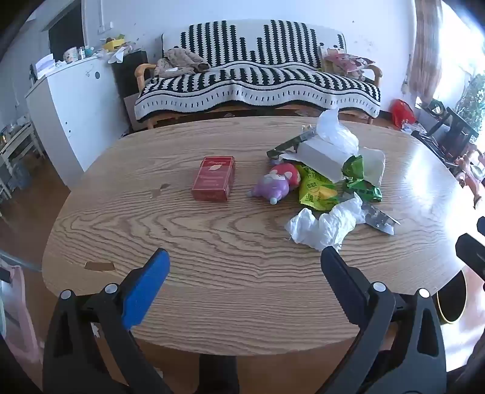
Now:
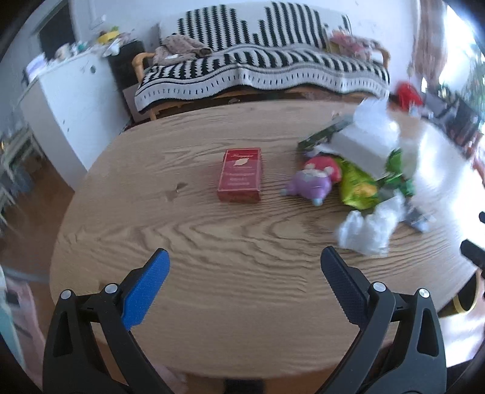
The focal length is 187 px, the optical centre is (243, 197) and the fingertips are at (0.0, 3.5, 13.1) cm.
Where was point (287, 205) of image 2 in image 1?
[251, 205]
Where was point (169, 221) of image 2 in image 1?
[151, 213]
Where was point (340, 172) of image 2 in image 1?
[299, 176]
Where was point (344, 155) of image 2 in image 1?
[305, 162]
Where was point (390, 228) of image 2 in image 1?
[346, 227]
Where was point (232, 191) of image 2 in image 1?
[203, 190]
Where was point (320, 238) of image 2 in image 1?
[277, 233]
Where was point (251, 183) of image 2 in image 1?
[219, 184]
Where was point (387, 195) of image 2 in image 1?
[347, 197]
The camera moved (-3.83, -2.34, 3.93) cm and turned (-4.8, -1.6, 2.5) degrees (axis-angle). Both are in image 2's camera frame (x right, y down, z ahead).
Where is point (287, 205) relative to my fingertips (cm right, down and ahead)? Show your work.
Same point in image 1: (251, 205)
Lens distortion: small
With the camera's turn undone = (251, 205) rotated by (4.8, 1.6, -2.5) degrees = (256, 189)
Shift in x = 256 − 287 = -31 px
Pixels from centre = 256 − 243 = 13 px
Depth = (focal length × move right − pixels from centre × move ahead) ÷ shift = (187 × (-3.83) − 13 × 3.93) ÷ (-31) = (-716.21 − 51.09) ÷ (-31) = -767.3 ÷ (-31) = 24.8 cm
Right of the camera = (x − centre x) × depth ÷ focal length = (287 − 243) × 24.8 ÷ 187 = 5.8 cm
Down from the camera = (y − centre y) × depth ÷ focal length = (205 − 197) × 24.8 ÷ 187 = 1.1 cm
Offset = (right, down, depth) − fingertips = (5.8, 1.1, 24.8) − (0.0, 3.5, 13.1) = (5.8, -2.4, 11.7) cm
Between the fingers? no
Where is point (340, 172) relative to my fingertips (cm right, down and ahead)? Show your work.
Same point in image 1: (299, 176)
Lens distortion: too large to triangulate
Estimated depth ≈ 22.3 cm
Right of the camera ≈ 12.9 cm
Down from the camera ≈ -3.3 cm
Offset = (right, down, depth) − fingertips = (12.9, -3.3, 22.3) − (0.0, 3.5, 13.1) = (12.9, -6.8, 9.2) cm
Between the fingers? no
